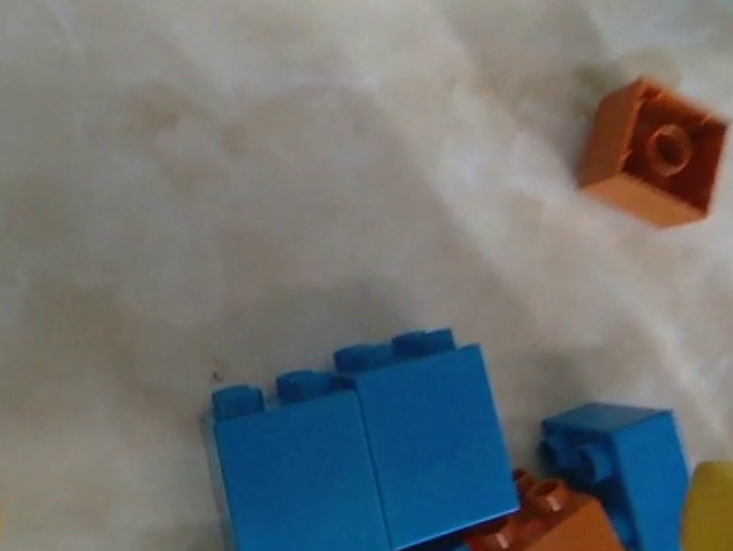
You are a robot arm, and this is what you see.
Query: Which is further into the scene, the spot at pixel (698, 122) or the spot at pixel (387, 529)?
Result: It would be the spot at pixel (698, 122).
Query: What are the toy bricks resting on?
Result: A pale, mottled surface
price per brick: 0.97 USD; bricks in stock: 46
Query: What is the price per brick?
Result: 0.97 USD
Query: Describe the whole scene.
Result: Several plastic toy building bricks lie on a pale, mottled surface. Blue and orange bricks are gathered near the bottom, with part of something yellow at the lower right corner. A single orange brick sits apart at the upper right, its hollow underside showing.
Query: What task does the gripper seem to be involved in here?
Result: Picking up or sorting toy bricks
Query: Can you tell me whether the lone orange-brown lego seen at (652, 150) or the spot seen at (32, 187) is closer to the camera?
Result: It's the spot seen at (32, 187).
